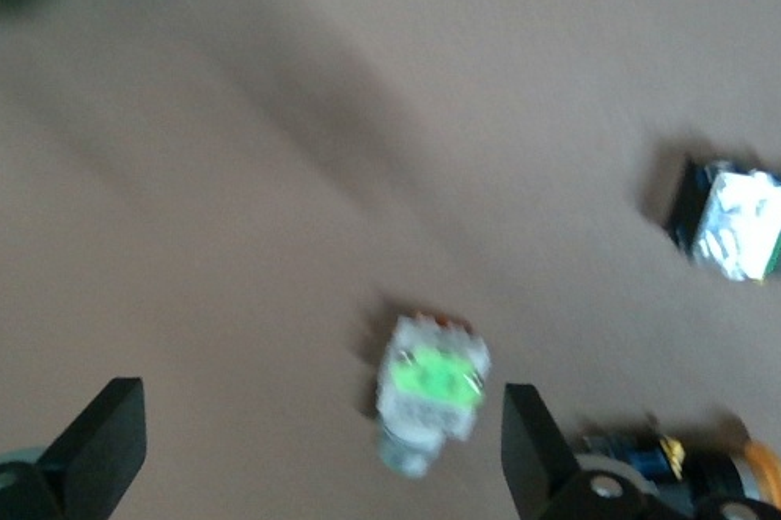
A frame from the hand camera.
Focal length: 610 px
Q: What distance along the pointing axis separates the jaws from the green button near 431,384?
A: About 7.3 centimetres, forward only.
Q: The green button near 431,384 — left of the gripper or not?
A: No.
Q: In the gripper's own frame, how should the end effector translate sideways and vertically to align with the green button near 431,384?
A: It's 3.7 centimetres to the right and 2.1 centimetres down in the gripper's frame.
